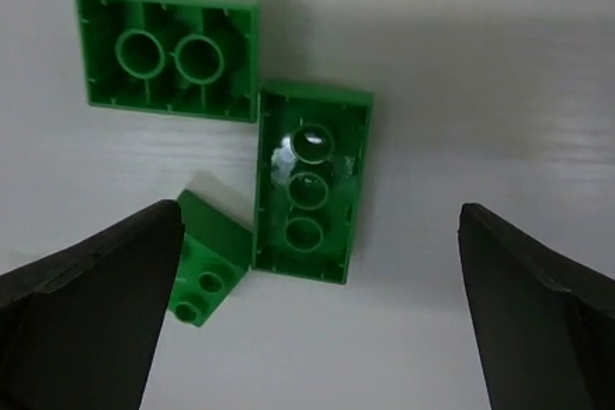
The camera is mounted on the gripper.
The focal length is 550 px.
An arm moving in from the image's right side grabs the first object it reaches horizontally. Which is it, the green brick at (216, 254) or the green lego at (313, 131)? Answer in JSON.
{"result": "the green lego"}

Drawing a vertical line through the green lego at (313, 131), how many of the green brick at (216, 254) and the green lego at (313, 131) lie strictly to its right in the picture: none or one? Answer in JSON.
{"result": "none"}

